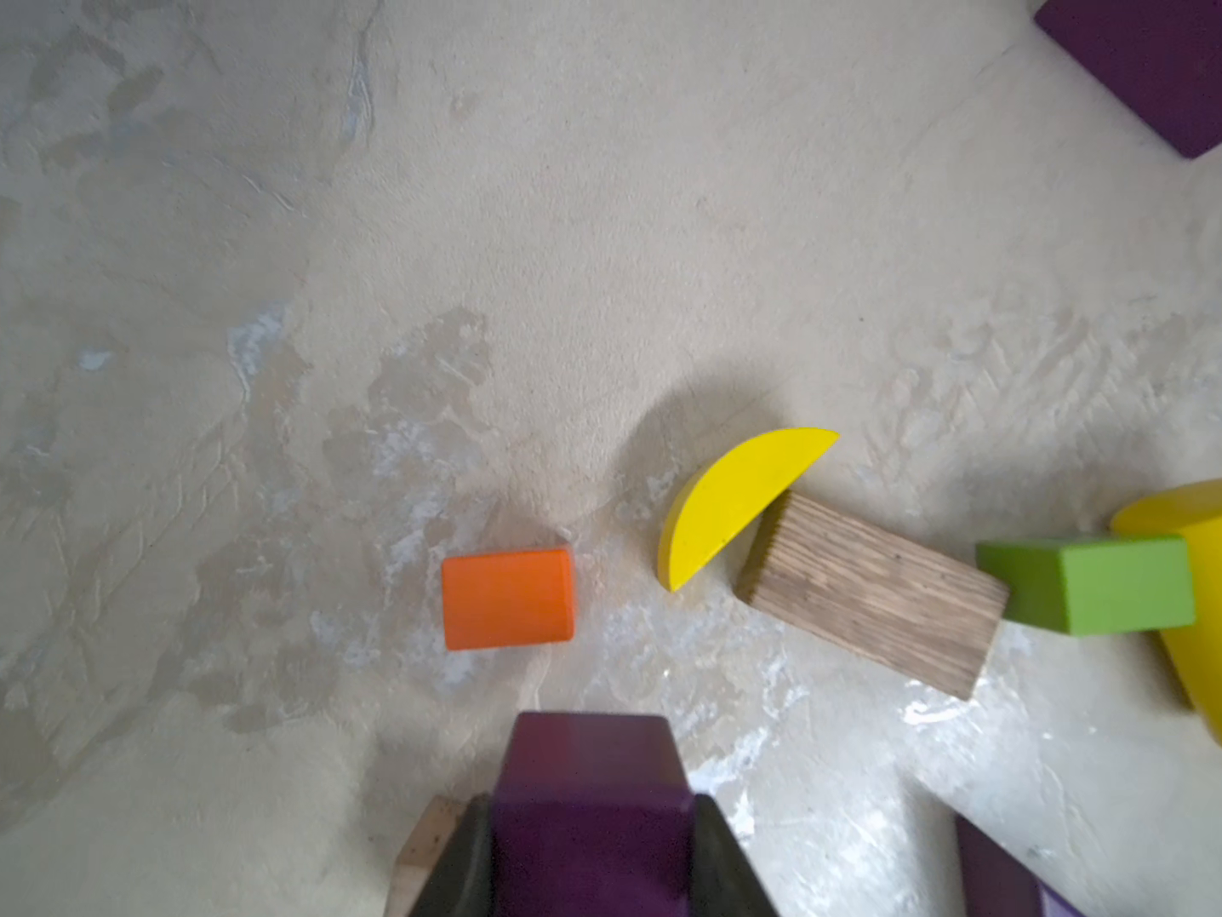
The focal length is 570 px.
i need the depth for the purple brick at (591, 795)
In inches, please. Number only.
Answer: 3.3
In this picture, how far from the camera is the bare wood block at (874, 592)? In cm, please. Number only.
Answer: 13.7
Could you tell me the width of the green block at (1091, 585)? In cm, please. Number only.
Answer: 2.0
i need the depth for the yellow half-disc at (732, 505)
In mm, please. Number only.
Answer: 130
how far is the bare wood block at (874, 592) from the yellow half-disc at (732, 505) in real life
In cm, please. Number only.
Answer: 4.2
